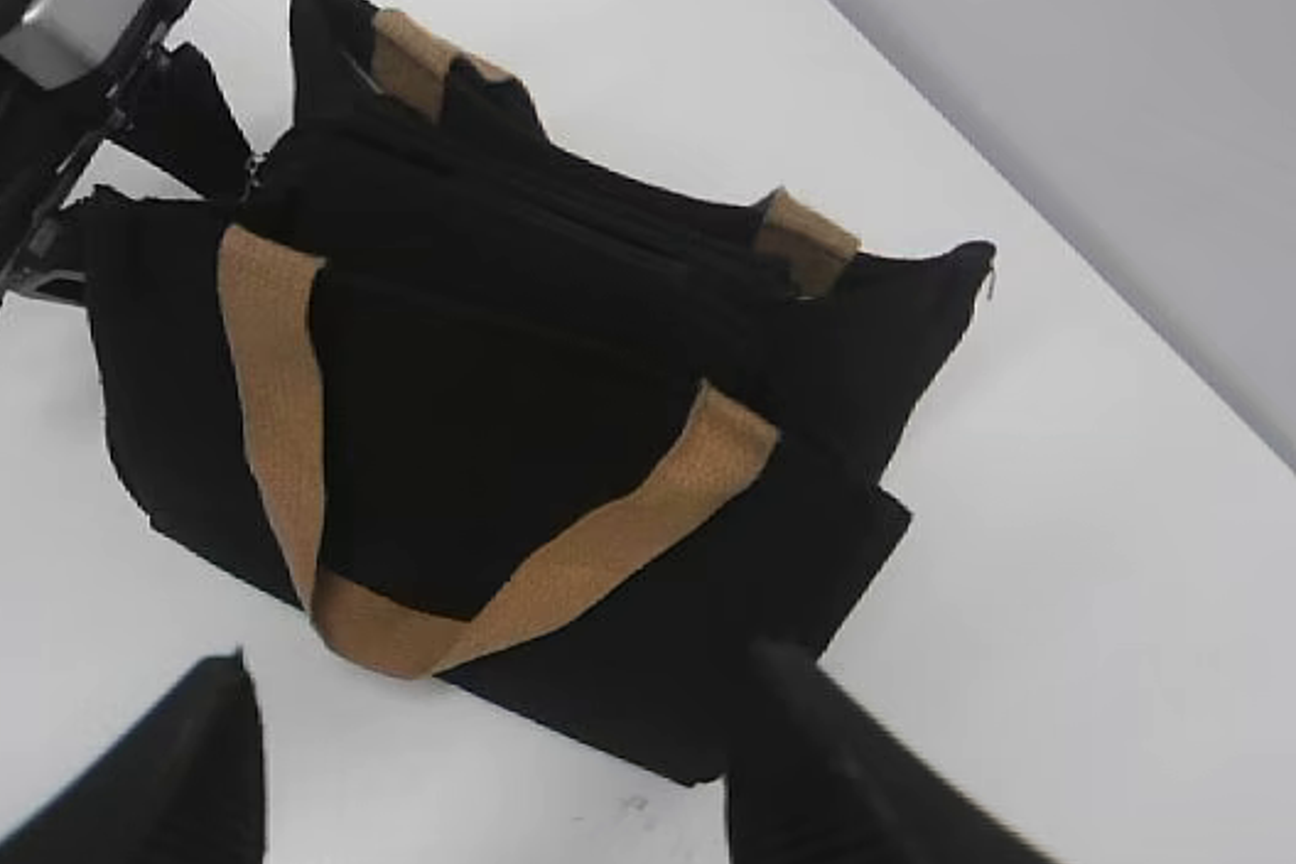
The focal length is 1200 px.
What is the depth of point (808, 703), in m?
0.104
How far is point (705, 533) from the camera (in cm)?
33.3
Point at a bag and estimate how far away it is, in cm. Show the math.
Location: (536, 445)
Opposite edges: (84, 199), (892, 550)
Span in pixels = sqrt((892 - 84)**2 + (550 - 199)**2) = 881 px
Actual span ~ 22.6 cm
Distance = focal length * actual span / span in pixels = 1200 * 22.6 / 881 = 30.8 cm
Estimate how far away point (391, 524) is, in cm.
37.9
